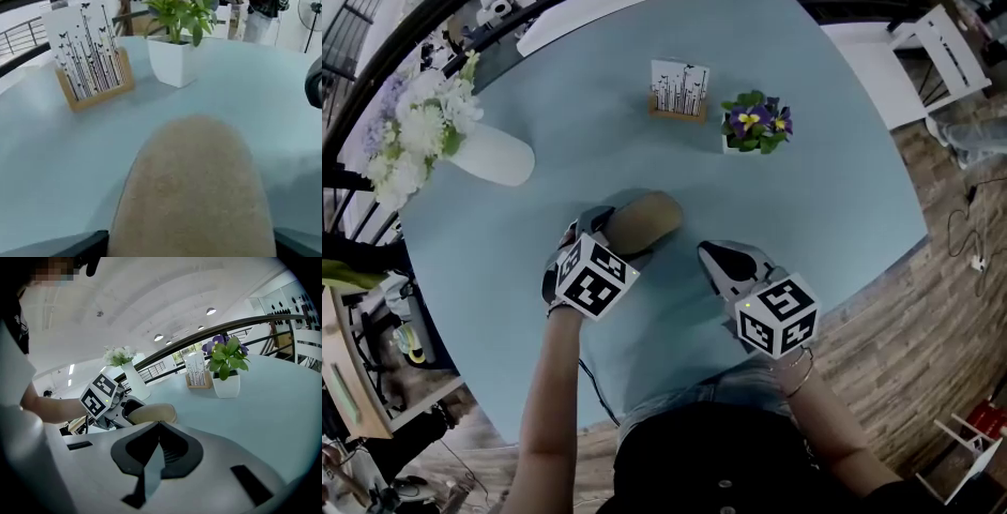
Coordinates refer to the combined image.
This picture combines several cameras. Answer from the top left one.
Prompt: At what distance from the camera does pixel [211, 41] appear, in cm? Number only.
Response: 50.0

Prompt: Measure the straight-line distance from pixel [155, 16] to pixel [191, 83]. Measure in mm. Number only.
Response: 115

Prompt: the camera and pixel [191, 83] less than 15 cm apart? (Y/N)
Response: N

